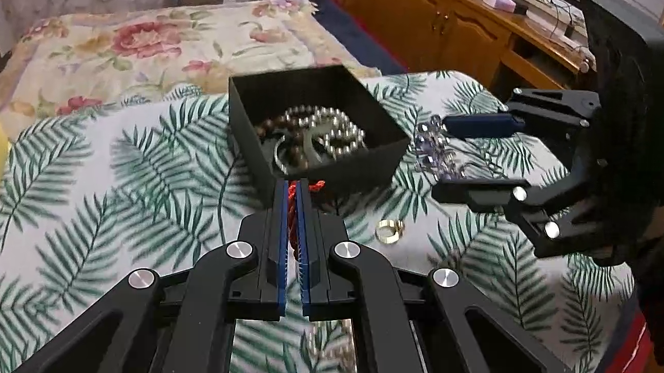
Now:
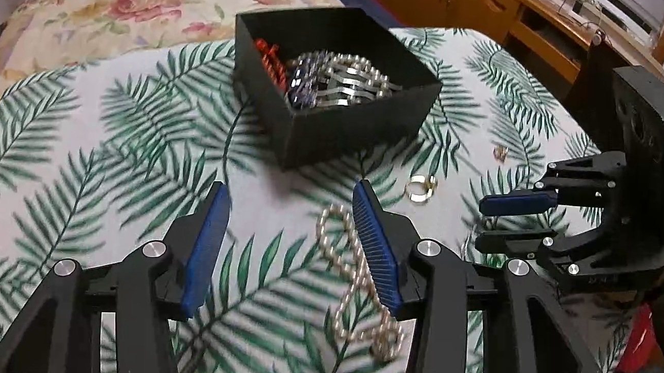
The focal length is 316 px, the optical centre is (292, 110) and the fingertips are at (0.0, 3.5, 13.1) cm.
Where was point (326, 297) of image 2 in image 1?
[302, 322]
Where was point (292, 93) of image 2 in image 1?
[279, 148]
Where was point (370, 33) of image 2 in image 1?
[351, 87]
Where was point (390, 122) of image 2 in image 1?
[364, 172]
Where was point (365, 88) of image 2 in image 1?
[342, 140]
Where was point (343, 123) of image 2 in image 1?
[321, 174]
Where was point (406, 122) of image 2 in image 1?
[379, 172]
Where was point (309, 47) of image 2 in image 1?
[295, 102]
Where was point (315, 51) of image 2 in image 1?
[300, 106]
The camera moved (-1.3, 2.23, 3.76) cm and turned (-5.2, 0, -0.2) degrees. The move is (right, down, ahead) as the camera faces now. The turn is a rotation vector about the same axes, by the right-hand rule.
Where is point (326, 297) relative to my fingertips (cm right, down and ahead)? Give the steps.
Match in image 1: (302, 322)
Lens distortion: too large to triangulate
Depth: about 15.5 cm
Right of the camera: about 1.9 cm
Down from the camera: about 10.6 cm
Offset = (right, down, depth) - fingertips = (1.9, 10.6, 15.5) - (0.0, 3.5, 13.1) = (1.9, 7.1, 2.4) cm
Would the fingertips close on that exact spot? no
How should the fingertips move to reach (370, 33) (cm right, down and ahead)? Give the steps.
Match in image 1: (351, 87)
Lens distortion: too large to triangulate
Depth: about 29.2 cm
Right of the camera: about 7.5 cm
Down from the camera: about -7.4 cm
Offset = (right, down, depth) - fingertips = (7.5, -7.4, 29.2) - (0.0, 3.5, 13.1) = (7.5, -10.9, 16.1) cm
Would the fingertips close on that exact spot? no
